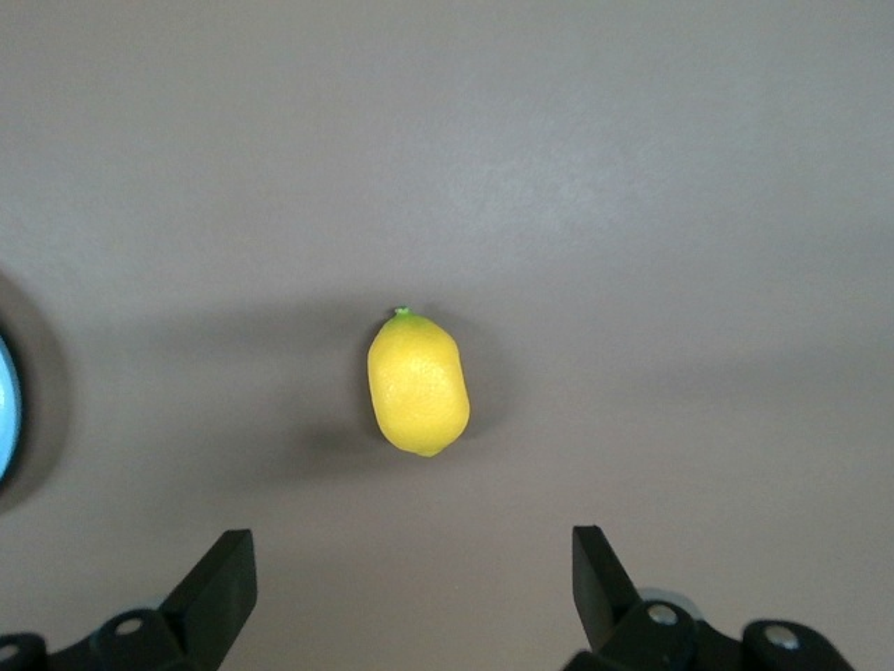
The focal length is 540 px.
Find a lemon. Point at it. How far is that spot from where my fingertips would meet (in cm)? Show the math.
Where the fingertips would meet: pixel (414, 534), depth ~ 16.4 cm
Lemon: pixel (416, 383), depth ~ 30.8 cm
Ahead = object depth - fingertip depth = 30.8 - 16.4 = 14.4 cm
Right of the fingertips ~ -0.8 cm
Down from the fingertips ~ -3.4 cm
Straight-line distance = sqrt(ahead**2 + right**2 + down**2) = sqrt(14.4**2 + (-0.8)**2 + (-3.4)**2) = 14.8 cm
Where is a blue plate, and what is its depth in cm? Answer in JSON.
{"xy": [10, 394], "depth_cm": 34.5}
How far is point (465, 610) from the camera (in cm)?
39.5
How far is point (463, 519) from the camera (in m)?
0.383
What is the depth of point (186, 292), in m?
0.351
